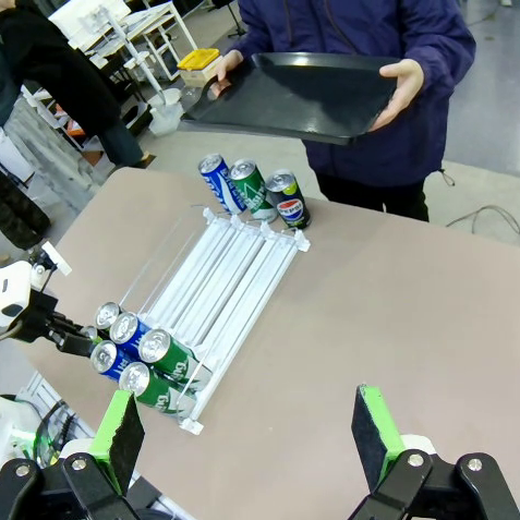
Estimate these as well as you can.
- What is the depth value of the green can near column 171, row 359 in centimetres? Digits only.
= 52.5
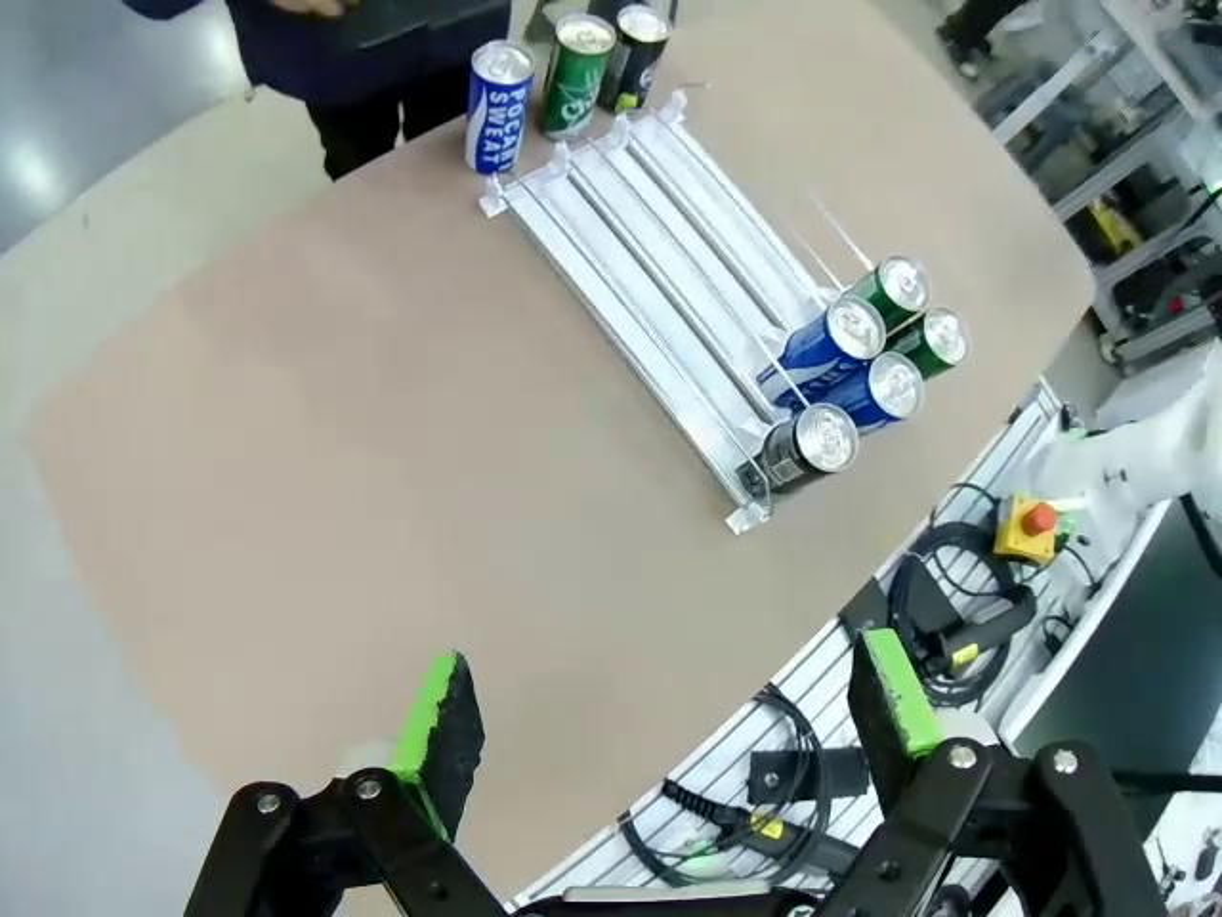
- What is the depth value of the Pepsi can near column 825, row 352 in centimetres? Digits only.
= 50.4
